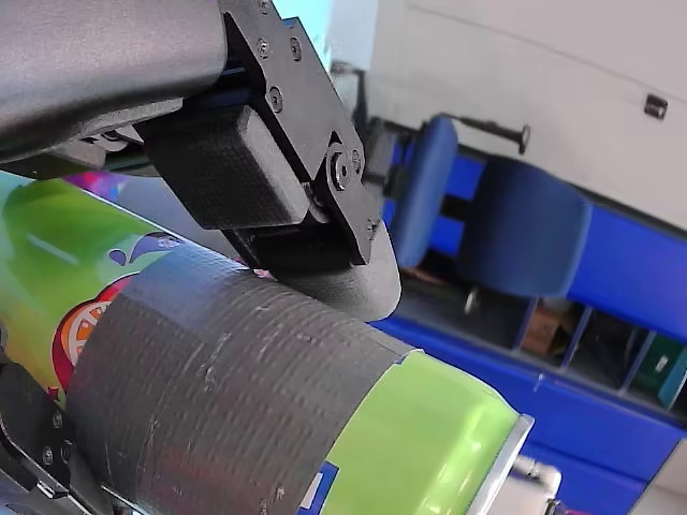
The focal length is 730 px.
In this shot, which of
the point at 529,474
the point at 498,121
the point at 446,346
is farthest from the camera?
the point at 446,346

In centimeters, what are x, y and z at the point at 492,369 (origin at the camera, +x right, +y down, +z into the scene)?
(85.2, 31.9, 296.5)

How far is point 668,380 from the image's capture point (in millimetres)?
2785

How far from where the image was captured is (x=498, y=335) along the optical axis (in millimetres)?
3193

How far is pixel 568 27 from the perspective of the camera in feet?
7.346

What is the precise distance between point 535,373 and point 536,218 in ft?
2.789

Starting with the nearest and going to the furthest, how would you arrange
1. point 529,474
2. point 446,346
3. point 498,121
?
1. point 529,474
2. point 498,121
3. point 446,346

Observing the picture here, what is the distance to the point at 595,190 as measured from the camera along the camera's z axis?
2.535 m

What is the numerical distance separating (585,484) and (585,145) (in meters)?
1.530

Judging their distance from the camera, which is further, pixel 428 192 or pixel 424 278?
pixel 424 278

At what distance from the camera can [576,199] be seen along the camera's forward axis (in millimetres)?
2301

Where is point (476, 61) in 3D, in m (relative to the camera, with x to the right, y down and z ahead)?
(0.687, -0.865, 2.485)

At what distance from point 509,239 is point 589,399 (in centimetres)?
90.0

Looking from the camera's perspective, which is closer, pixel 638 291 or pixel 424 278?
pixel 638 291

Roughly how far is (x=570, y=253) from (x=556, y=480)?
782mm

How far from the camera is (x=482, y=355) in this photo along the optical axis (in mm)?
3023

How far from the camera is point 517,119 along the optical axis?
253.6 cm

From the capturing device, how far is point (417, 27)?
2.516 metres

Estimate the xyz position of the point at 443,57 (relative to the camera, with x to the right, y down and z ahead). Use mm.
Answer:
(573, -890, 2535)

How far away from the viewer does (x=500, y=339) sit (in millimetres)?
3160

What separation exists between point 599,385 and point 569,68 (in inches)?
53.58

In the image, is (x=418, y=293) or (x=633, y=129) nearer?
(x=633, y=129)

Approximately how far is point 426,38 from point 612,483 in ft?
6.830
